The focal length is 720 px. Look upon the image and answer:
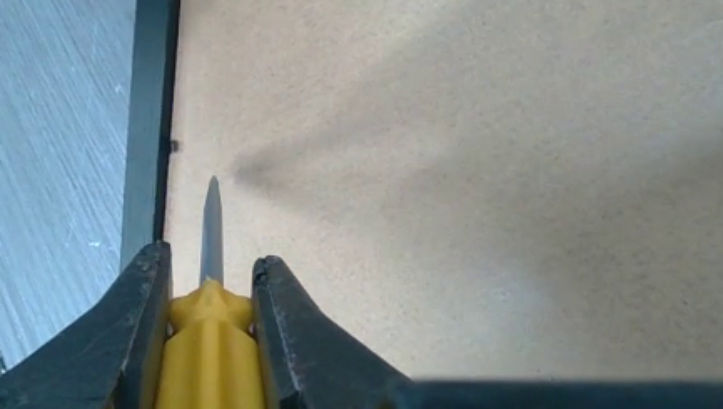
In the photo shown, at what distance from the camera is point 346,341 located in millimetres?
98

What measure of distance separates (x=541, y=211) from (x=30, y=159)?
25.3 centimetres

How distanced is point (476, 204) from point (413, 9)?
5.3 centimetres

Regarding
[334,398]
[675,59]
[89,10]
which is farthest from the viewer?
[89,10]

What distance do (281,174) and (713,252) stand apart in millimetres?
117

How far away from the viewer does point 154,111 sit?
0.251 m

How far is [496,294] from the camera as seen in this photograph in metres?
0.193

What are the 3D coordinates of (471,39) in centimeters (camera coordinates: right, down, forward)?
(2.6, -4.1, 18.3)

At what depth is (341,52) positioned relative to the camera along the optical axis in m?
0.205

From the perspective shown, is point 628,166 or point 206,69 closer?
point 628,166

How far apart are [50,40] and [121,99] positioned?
5.7cm

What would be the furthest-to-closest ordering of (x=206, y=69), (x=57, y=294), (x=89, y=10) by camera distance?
(x=57, y=294)
(x=89, y=10)
(x=206, y=69)

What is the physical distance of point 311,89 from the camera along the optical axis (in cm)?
21.3

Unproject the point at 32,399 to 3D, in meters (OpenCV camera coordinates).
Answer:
(-0.034, 0.020, 0.070)

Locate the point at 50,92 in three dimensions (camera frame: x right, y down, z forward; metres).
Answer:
(-0.144, -0.052, 0.316)

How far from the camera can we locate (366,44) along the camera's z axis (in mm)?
200

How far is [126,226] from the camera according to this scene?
11.27 inches

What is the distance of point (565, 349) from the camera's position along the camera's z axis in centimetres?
18.6

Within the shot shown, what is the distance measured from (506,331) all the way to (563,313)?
16 millimetres

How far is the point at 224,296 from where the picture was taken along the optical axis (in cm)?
12.0

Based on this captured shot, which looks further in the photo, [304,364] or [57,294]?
[57,294]

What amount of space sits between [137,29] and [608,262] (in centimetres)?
17.6

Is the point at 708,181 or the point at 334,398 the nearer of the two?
the point at 334,398
